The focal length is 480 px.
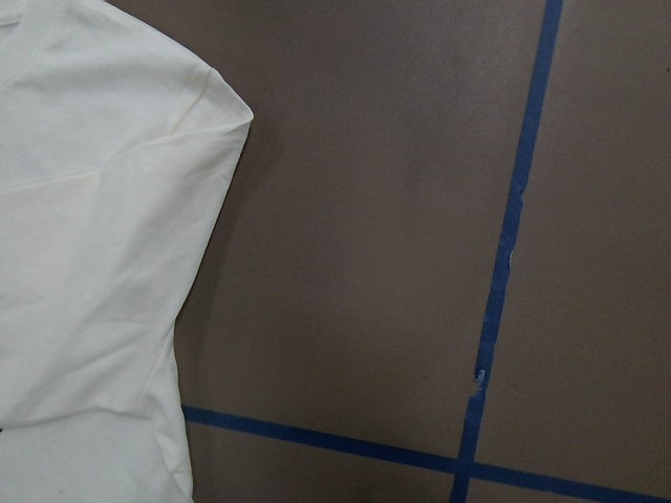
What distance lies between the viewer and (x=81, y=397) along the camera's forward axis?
308 millimetres

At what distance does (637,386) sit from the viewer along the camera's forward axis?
297 mm

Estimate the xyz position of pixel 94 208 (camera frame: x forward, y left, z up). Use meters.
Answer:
(0.314, 0.157, 0.027)

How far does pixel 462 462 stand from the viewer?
303 millimetres

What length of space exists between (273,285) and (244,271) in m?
0.020

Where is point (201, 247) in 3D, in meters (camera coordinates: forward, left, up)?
(0.307, 0.086, 0.001)

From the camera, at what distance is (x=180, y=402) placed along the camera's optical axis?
1.020 ft

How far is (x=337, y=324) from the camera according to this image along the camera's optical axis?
1.004ft

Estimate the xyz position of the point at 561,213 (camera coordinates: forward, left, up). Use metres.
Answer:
(0.299, -0.138, 0.023)

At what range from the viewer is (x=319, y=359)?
30.7 cm

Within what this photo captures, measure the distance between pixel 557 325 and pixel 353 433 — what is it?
0.470 feet

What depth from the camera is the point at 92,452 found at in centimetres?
31.1

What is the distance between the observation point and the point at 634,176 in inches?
11.67

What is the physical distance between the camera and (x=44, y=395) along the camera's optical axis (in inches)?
12.08

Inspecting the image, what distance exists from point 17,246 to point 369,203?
23.0 centimetres

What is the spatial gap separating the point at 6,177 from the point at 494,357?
335 millimetres

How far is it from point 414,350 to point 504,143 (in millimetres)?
141

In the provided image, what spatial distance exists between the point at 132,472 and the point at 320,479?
120 mm
